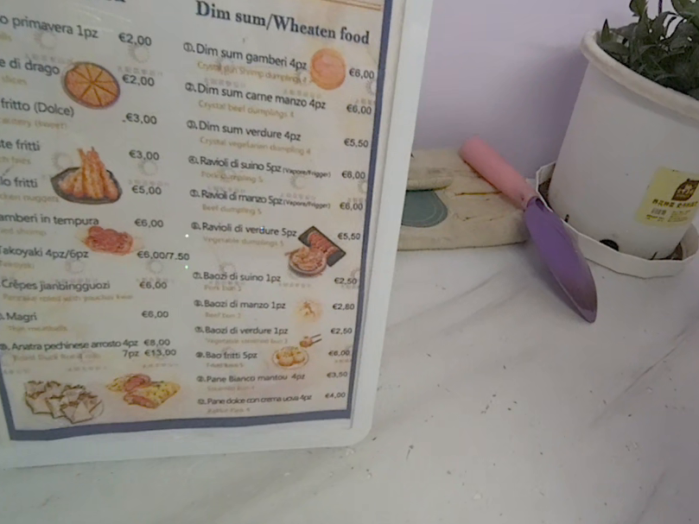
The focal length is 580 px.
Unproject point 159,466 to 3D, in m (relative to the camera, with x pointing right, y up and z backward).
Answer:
(-0.083, -0.089, -0.286)

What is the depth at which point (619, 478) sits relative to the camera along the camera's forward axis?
0.983 ft

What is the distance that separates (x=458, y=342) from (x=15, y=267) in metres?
0.235

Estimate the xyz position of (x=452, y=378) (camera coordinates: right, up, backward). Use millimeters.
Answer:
(64, -67, -348)

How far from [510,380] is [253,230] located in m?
0.190

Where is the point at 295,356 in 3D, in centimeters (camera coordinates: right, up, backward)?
(-2.2, -4.1, -27.5)

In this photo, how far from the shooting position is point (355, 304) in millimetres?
269

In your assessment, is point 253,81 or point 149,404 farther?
point 149,404

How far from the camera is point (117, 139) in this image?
231mm

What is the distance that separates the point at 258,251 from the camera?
25.4 cm

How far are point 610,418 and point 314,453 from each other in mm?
183

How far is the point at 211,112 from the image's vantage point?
0.230 m

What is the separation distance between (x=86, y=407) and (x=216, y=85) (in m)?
0.140

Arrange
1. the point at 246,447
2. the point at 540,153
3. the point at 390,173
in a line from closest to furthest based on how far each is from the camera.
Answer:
1. the point at 390,173
2. the point at 246,447
3. the point at 540,153

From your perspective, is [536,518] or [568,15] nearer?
[536,518]

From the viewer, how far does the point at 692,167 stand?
16.54 inches

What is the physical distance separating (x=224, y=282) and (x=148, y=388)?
57mm

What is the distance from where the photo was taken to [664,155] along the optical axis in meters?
0.418

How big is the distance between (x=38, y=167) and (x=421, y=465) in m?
0.202

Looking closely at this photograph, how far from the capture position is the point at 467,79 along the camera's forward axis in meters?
0.551

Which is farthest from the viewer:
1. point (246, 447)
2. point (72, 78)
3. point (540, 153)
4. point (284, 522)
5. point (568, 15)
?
point (540, 153)

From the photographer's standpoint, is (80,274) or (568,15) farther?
(568,15)

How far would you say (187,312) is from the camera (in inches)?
10.25
